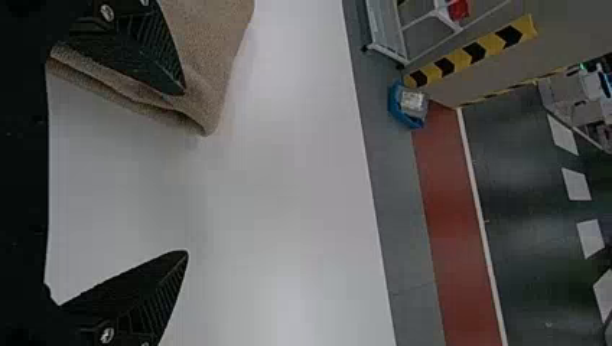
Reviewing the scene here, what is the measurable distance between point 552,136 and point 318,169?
21.167 ft

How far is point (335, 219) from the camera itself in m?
0.393

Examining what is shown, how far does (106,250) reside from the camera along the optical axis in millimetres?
231

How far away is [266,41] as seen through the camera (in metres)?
0.383

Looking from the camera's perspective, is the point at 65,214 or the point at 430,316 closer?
the point at 65,214

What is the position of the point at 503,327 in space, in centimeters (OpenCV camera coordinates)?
(153.2, 124.7, 247.2)

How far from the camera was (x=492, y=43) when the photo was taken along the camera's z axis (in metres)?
1.845

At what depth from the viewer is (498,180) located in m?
3.133

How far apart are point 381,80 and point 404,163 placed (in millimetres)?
582

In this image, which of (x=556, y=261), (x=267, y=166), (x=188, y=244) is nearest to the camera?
(x=188, y=244)

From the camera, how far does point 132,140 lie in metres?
0.259

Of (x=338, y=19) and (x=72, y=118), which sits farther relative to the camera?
(x=338, y=19)

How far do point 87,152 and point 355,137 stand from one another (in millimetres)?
323

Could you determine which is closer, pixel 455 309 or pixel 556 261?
pixel 455 309

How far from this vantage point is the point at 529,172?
3.921 m

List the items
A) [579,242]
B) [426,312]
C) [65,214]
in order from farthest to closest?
[579,242] → [426,312] → [65,214]

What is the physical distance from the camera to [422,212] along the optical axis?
2.065m

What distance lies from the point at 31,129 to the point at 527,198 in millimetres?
4427

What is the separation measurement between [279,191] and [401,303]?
1641 mm

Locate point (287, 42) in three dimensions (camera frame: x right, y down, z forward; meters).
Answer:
(-0.030, -0.168, 0.406)

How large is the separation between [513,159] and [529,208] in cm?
59.1

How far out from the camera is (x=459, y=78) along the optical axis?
2190mm

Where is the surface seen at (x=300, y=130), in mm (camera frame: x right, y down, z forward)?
(-12, -51, 388)
